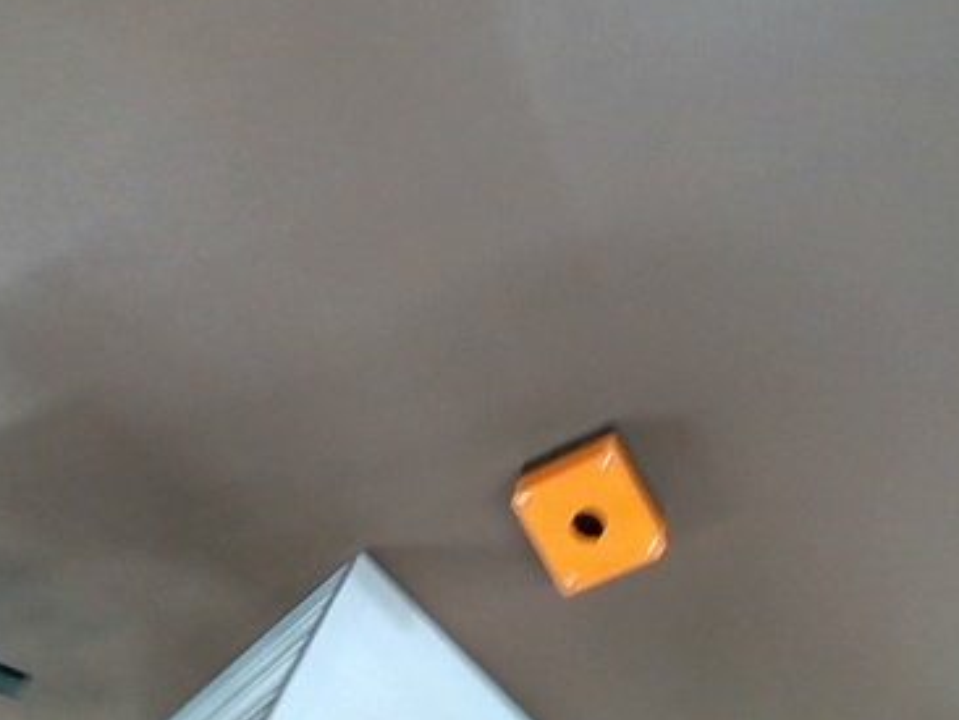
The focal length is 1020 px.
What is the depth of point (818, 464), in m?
0.673
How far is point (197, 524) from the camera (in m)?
0.778
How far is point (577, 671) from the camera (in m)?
0.752
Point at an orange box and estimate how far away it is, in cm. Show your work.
Location: (582, 504)
Edge pixels: (558, 455), (618, 574)
Size in the image = sqrt((618 - 558)^2 + (574 - 455)^2) = 133 px
True size ≈ 8.6 cm
Depth = focal length * true size / size in the image = 1020 * 8.6 / 133 = 66.0 cm
